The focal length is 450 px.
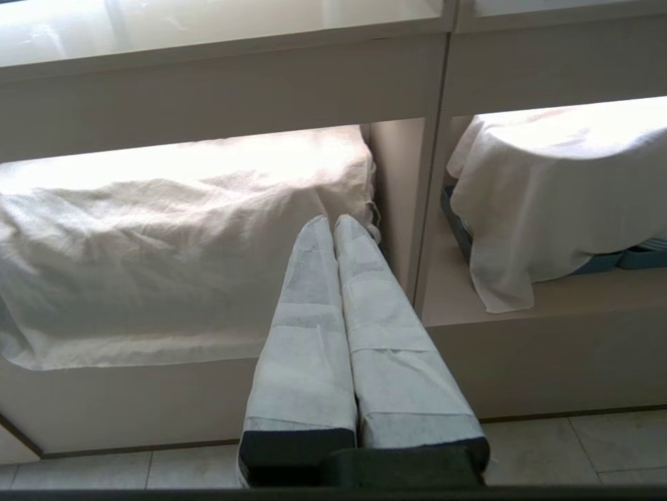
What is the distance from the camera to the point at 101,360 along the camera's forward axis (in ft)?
2.488

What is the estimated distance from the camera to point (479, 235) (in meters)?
0.856

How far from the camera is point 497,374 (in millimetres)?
926

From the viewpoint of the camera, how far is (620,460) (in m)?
1.024

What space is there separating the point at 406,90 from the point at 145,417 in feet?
2.686

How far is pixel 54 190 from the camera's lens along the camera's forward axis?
2.484ft

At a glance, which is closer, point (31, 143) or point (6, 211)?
point (31, 143)

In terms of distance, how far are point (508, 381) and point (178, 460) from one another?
0.750 m

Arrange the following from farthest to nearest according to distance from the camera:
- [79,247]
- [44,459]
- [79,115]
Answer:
[44,459] > [79,247] > [79,115]

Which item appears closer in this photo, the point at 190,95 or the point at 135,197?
the point at 190,95

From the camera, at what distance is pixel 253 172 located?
0.768m

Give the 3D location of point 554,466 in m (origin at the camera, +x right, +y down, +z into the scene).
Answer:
(0.478, 0.469, 1.017)

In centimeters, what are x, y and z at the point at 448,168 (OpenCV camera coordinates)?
(21.4, -15.5, 87.5)

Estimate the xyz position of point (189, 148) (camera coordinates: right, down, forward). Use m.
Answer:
(-0.265, -0.187, 0.814)

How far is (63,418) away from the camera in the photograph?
88.9 centimetres

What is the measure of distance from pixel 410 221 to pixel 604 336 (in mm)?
489

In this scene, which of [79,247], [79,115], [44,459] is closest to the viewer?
[79,115]

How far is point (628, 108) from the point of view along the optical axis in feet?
2.527

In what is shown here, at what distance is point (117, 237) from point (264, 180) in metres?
0.265

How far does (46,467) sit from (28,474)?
4.4 cm

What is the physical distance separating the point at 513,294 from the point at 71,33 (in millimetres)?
758

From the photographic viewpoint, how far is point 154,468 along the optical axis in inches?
39.58

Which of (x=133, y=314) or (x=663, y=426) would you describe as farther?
(x=663, y=426)
